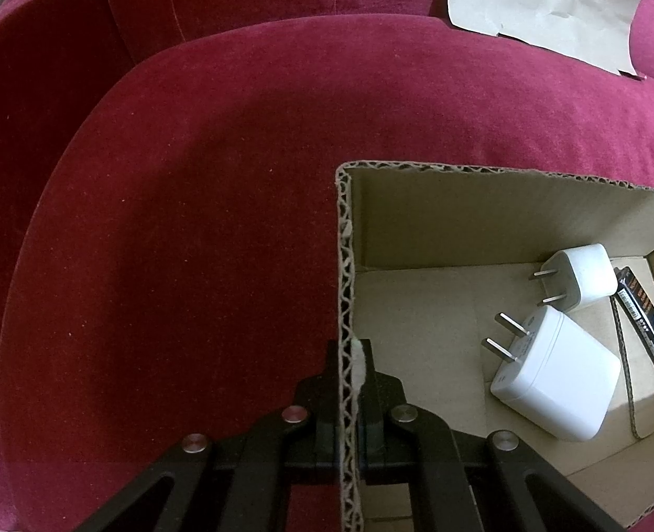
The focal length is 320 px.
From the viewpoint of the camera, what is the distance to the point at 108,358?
138 mm

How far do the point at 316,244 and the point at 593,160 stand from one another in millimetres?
212

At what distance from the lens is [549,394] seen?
0.094 m

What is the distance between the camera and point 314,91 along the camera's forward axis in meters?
0.208

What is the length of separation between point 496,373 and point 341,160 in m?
0.136

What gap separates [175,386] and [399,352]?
0.334ft

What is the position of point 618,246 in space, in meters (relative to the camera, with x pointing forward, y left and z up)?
(0.123, -0.158, 0.011)

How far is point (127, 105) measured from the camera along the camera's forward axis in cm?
23.6

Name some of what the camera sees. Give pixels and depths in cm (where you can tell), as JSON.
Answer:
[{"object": "large white plug adapter", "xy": [556, 379], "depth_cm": 9.6}, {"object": "thin black bar", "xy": [647, 324]}, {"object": "small white plug adapter", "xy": [587, 274], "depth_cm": 11.1}, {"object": "open cardboard box", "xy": [344, 272], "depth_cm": 7.7}]

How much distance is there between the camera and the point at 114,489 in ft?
0.355

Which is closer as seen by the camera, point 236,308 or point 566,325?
point 566,325

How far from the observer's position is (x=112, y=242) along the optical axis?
0.168 metres

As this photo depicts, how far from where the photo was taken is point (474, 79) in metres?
0.207

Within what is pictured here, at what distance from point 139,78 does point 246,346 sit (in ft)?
1.024

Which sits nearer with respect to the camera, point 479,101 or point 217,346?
point 217,346

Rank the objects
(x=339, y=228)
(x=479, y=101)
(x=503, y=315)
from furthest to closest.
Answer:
(x=479, y=101), (x=503, y=315), (x=339, y=228)

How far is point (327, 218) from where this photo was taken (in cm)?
16.1

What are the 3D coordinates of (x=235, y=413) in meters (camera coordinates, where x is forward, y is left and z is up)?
(0.124, 0.040, -0.063)
